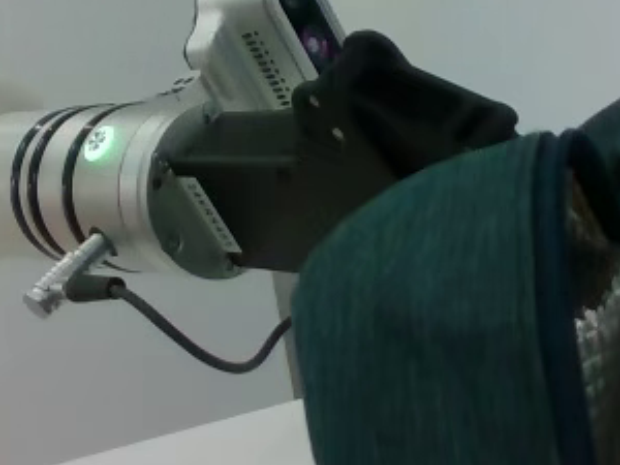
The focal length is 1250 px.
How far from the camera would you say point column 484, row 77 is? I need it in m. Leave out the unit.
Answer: 0.999
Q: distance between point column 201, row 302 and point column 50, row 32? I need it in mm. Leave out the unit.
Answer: 367
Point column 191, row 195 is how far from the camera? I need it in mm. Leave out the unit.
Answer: 320
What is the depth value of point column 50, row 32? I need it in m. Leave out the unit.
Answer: 1.438
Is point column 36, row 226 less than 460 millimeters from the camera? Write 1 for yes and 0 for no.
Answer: 1
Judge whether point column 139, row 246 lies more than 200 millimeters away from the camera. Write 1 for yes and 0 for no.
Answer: 1
